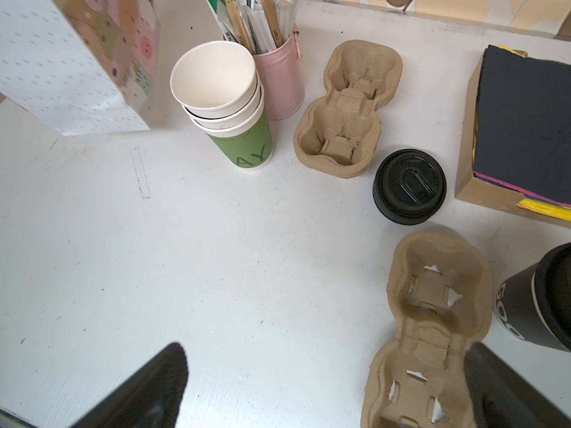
Distance of the loose cup carrier at [431, 302] from the lens? It's about 31.4 cm away.
Distance of the bench at [219, 259] from the lens? It's about 38.1 cm away.
Distance of the point at [335, 41] from the lens? It's about 48.2 cm away.
Distance of the point at [48, 185] from the lens? It's about 47.0 cm away.
Distance of the point at [313, 29] from the lens? It's about 50.0 cm away.
Distance of the point at [128, 417] from the lens? It's about 7.2 cm away.
how far away is the point at [478, 171] from the camera in this shot It's 29.3 cm away.
